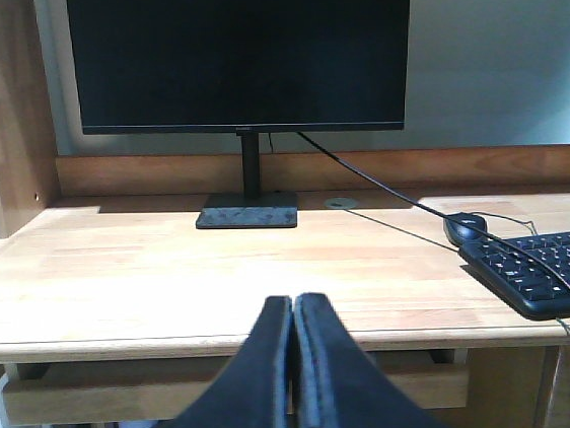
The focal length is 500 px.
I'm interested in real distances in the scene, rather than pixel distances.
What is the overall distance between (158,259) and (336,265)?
0.26 metres

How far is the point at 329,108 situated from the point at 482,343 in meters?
0.45

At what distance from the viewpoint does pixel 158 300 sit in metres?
0.62

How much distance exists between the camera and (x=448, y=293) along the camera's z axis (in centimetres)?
62.5

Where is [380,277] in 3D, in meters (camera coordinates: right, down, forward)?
(0.128, 0.084, 0.667)

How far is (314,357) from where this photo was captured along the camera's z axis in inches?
3.48

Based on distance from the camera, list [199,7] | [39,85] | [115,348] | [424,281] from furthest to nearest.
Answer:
[39,85], [199,7], [424,281], [115,348]

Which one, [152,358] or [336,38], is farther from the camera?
[336,38]

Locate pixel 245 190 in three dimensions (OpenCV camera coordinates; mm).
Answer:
(-74, -46, 970)

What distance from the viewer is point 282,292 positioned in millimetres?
636

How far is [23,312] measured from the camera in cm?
63.8

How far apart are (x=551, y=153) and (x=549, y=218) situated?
0.759 feet

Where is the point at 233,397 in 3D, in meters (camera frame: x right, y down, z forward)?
(-0.007, 0.027, 0.075)

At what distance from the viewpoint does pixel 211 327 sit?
22.31 inches

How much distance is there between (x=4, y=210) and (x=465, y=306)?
2.397 ft

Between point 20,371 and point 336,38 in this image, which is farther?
point 336,38

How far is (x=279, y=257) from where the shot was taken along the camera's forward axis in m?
0.73

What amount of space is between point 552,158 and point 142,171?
836 mm

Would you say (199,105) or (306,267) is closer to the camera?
(306,267)

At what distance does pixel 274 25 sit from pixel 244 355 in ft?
2.54

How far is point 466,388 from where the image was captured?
0.58 meters

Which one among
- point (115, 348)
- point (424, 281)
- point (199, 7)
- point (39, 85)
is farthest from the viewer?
point (39, 85)

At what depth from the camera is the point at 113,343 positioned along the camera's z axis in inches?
21.52
